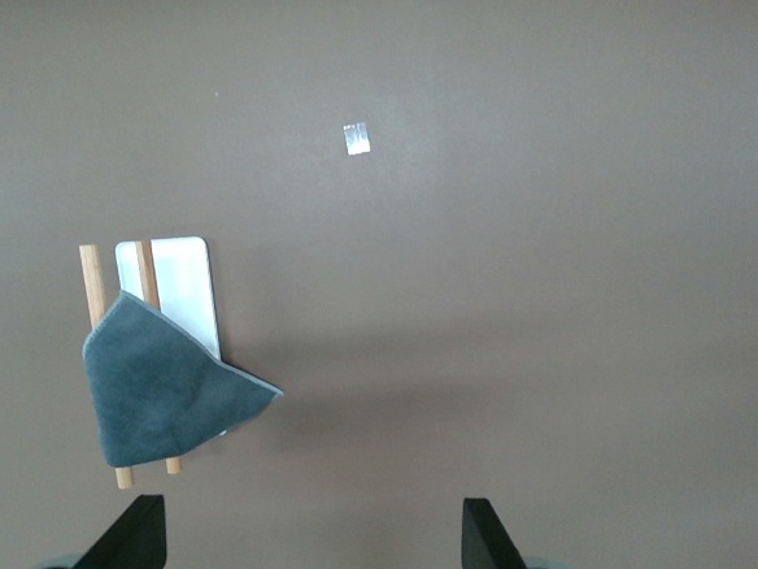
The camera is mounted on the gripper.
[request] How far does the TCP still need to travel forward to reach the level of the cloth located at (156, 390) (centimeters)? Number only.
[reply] 33.2
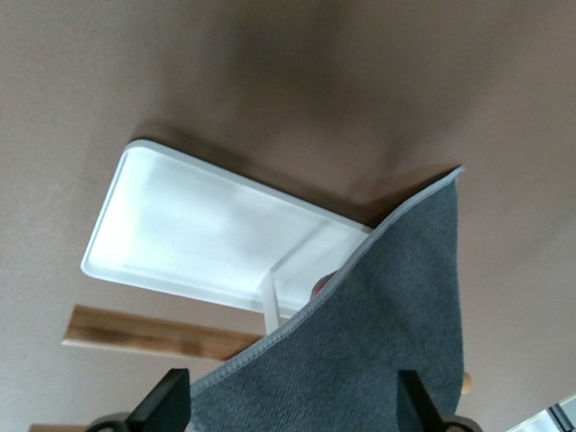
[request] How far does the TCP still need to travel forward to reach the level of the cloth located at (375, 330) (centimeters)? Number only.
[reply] 4.8
